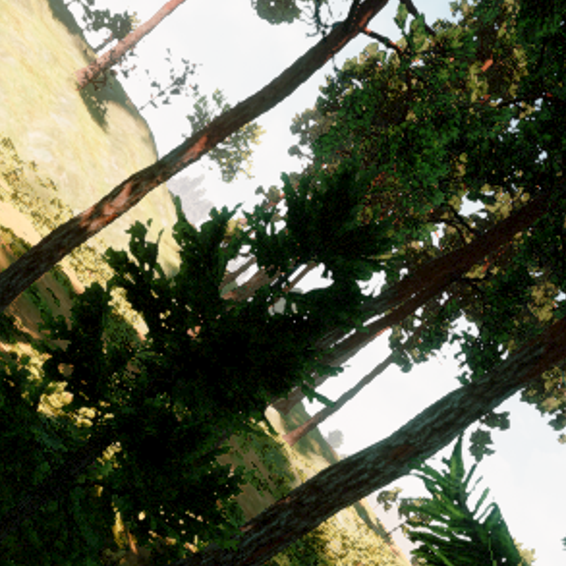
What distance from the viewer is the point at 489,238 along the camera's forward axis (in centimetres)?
1791

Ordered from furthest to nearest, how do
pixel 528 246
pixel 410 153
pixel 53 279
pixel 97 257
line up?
pixel 97 257 → pixel 53 279 → pixel 528 246 → pixel 410 153

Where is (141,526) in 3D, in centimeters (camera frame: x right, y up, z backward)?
(-147, -254, -602)

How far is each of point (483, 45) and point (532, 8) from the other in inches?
1015

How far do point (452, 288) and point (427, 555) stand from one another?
1655 inches

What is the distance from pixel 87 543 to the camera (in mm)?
8643

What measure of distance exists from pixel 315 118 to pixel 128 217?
33487mm

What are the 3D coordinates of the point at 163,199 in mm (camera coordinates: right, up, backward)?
(-10713, 6867, -55395)

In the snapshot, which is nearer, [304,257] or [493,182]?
[304,257]

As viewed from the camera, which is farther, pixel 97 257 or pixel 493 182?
pixel 97 257

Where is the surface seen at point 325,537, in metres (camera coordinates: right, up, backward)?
(1.98, -12.12, -27.89)

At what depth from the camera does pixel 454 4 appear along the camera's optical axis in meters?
39.2

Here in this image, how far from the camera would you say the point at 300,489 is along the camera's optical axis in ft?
34.1

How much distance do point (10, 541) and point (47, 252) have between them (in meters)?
7.65

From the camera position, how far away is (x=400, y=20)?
1312 centimetres

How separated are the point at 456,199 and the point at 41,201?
89.7 feet

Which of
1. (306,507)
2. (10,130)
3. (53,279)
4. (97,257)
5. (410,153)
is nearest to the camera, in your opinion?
(306,507)

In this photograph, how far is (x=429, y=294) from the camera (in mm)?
21631

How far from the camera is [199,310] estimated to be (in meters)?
6.14

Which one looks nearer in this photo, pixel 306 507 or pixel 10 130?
pixel 306 507

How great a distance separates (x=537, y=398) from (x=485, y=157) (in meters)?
22.5

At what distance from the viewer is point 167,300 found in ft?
21.8

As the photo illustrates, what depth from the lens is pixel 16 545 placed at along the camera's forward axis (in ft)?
23.1
